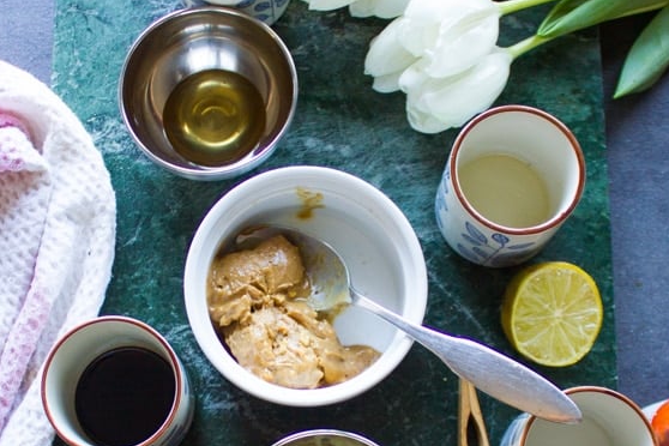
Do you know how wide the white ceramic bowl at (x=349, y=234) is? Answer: 0.117 m.
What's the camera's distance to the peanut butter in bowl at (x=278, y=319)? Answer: 0.687 m.
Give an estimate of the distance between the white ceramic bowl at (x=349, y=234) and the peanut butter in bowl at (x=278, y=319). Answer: 0.060 m.
